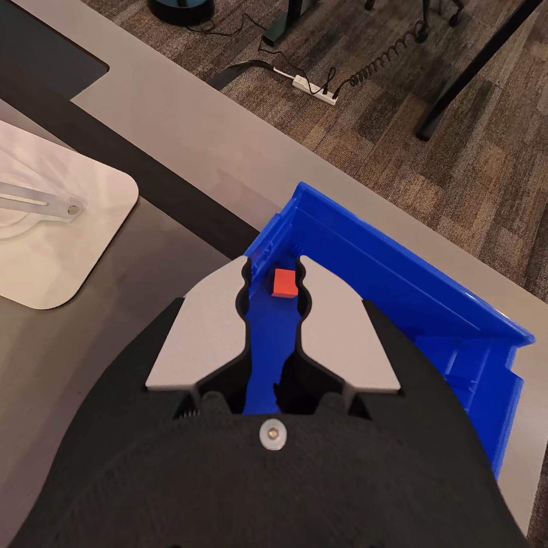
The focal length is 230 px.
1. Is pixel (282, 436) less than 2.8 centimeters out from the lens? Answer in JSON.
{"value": false}
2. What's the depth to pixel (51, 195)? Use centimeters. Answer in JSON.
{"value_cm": 20.7}
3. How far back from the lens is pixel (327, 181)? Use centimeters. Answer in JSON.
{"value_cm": 30.6}
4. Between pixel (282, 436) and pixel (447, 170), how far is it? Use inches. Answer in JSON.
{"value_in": 66.5}
